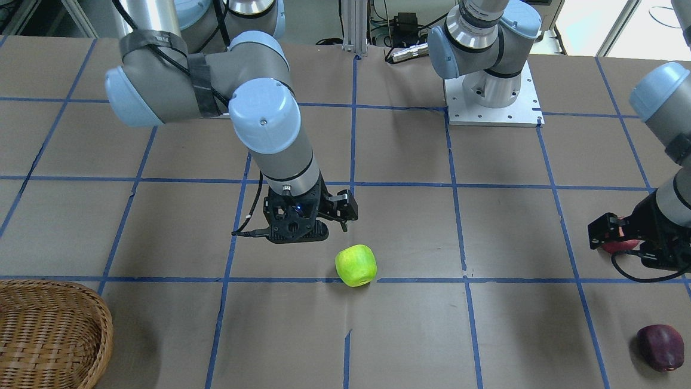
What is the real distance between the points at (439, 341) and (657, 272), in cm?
50.4
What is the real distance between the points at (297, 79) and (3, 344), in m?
0.85
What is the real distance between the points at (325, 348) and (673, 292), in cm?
72.5
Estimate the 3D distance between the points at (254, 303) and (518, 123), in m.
0.78
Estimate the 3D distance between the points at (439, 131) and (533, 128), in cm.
24.7
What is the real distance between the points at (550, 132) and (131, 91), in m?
0.95
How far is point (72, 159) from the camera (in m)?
0.97
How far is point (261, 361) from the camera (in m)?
0.77
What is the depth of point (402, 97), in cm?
111.0
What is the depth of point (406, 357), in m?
0.78
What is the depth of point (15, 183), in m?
0.93
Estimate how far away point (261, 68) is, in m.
0.53
